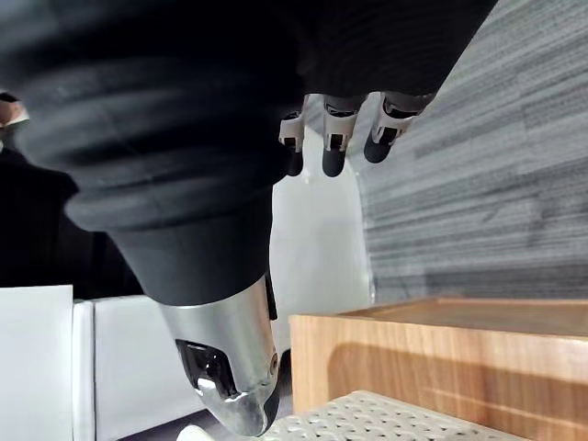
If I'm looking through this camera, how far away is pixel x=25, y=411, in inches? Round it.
11 inches

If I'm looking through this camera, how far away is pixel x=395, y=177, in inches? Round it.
27 inches

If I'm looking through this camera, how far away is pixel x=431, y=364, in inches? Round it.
7 inches

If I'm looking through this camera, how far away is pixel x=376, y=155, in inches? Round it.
7 inches

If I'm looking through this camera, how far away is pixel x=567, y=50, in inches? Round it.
18 inches

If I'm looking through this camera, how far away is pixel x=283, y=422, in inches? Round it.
6 inches

